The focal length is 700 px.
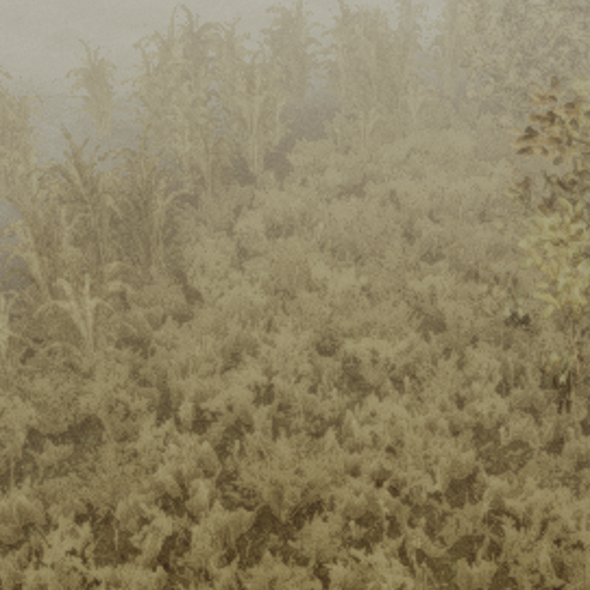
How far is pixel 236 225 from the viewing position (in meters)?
8.92

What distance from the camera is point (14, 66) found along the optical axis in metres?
14.4

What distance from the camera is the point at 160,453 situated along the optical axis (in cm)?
649

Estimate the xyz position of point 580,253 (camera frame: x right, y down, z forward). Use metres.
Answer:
(2.40, -0.36, 5.72)

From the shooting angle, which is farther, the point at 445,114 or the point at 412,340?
the point at 445,114

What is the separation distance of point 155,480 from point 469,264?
14.6 feet

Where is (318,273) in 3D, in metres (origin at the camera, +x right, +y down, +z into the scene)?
(0.30, -0.29, 8.05)

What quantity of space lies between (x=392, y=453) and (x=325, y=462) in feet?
2.22

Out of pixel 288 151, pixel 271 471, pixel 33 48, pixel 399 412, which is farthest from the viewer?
pixel 33 48

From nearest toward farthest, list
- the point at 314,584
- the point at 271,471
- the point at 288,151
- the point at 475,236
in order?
1. the point at 314,584
2. the point at 271,471
3. the point at 475,236
4. the point at 288,151

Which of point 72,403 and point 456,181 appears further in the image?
point 456,181

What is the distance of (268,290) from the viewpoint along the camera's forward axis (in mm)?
8395

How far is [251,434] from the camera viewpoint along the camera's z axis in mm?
6969

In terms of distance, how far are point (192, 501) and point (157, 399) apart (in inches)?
52.8

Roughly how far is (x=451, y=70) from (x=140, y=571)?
409 inches

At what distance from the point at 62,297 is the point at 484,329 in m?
4.50

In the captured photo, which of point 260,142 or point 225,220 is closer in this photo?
point 225,220

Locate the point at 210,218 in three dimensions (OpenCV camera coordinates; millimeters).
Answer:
(-1102, -1060, 9303)

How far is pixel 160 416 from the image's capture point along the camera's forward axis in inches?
281

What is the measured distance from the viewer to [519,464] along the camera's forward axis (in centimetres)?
665

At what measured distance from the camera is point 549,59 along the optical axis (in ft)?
32.6

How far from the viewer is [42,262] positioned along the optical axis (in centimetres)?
722

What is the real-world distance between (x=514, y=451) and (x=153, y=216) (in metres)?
4.33
